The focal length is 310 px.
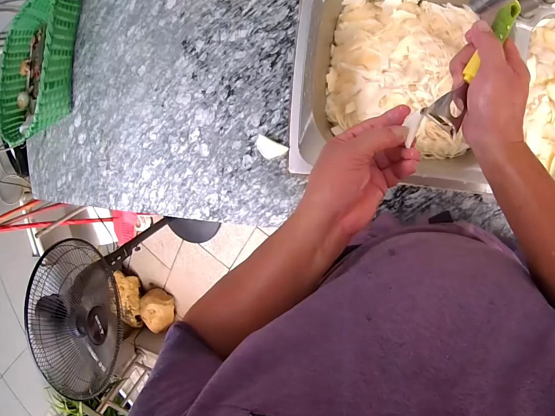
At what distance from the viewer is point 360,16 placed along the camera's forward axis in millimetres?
510

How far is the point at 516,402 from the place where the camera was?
127 mm

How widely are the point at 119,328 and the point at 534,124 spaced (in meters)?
1.239

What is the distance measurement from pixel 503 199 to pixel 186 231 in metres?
1.546

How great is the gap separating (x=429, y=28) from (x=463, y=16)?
0.082 meters

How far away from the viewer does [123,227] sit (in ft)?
5.320

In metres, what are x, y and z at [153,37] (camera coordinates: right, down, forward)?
(-0.282, -0.338, 0.542)

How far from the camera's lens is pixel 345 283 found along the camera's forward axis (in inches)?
10.78

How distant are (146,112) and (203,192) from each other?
21.6 cm

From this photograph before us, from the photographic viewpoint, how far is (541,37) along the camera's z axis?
0.355m

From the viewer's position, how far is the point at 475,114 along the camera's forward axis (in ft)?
0.787

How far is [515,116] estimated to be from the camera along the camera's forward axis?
0.215 meters

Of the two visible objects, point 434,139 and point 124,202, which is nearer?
point 434,139

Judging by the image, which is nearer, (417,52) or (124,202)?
(417,52)

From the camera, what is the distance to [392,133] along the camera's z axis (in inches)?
11.11

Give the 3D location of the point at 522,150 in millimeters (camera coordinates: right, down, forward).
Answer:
(218, -59, 218)

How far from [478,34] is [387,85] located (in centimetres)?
28.4

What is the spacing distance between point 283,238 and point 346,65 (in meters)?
0.406

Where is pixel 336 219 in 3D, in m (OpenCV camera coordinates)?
(0.055, 0.011, 0.290)

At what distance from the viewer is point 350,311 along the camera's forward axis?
24.0 centimetres
